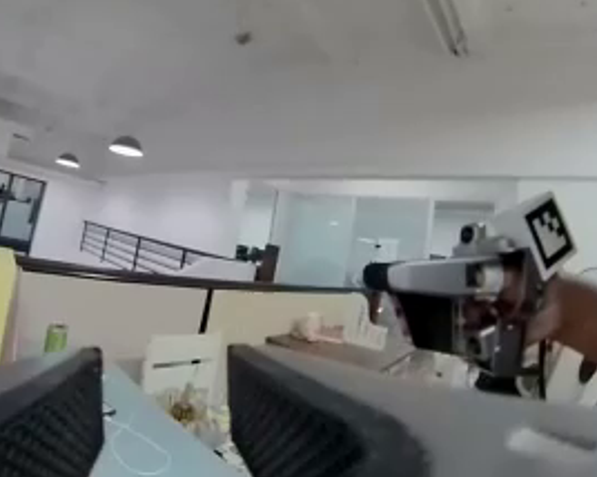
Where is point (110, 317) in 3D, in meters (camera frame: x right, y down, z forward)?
(-0.653, 0.311, 1.077)

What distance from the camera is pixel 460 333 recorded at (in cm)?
33.8

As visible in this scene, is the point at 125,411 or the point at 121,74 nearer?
the point at 125,411

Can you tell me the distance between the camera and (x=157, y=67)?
3825 mm

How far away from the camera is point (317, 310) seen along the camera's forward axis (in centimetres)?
236.6

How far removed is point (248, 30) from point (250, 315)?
308.9 centimetres

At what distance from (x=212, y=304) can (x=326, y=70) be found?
354.1 centimetres

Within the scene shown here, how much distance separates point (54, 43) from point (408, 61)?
4358 millimetres

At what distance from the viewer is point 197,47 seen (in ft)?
11.526

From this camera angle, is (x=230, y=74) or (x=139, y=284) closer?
(x=139, y=284)

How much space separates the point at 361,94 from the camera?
3.832 metres

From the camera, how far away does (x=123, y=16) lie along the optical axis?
9.176ft

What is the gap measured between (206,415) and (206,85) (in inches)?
173.58

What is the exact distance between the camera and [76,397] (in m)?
0.073

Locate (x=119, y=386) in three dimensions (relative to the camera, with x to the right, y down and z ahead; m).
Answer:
(-0.458, 0.430, 0.809)

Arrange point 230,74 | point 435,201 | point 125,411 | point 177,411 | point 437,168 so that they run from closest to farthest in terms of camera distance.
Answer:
point 125,411 < point 177,411 < point 437,168 < point 230,74 < point 435,201

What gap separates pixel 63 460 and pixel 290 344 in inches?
75.23

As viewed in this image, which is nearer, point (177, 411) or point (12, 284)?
point (12, 284)

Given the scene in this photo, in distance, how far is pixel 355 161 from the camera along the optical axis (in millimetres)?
3789

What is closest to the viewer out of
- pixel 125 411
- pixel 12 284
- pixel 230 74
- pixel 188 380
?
pixel 12 284

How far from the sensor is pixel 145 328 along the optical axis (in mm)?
1218

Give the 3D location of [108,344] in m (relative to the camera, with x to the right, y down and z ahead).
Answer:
(-0.658, 0.414, 1.072)

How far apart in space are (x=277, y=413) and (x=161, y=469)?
0.667 metres
